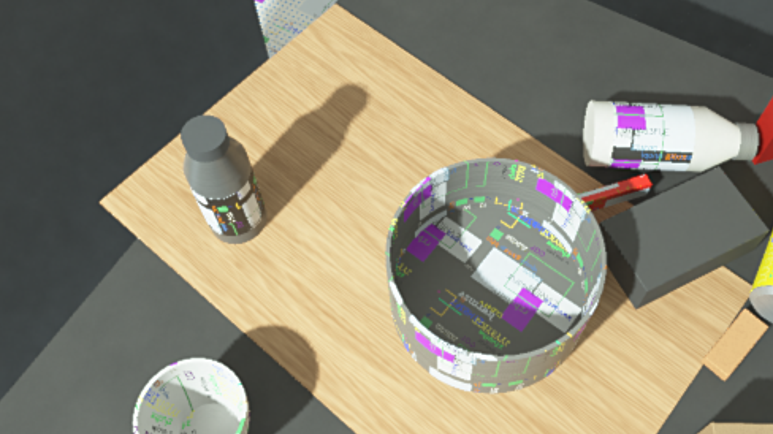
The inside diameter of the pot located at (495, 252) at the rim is 14.3cm.
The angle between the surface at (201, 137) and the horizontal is 0 degrees.
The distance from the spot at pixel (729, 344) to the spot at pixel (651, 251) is 8.6cm.
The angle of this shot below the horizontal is 63 degrees.
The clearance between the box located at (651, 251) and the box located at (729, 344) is 3.7cm.
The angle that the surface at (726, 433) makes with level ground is 0 degrees.
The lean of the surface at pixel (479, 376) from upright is 1 degree.
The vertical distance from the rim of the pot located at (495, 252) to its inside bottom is 7.0cm.
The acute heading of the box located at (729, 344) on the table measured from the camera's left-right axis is 44 degrees.
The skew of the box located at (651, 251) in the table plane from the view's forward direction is 69 degrees.
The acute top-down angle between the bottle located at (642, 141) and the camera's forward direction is 81 degrees.
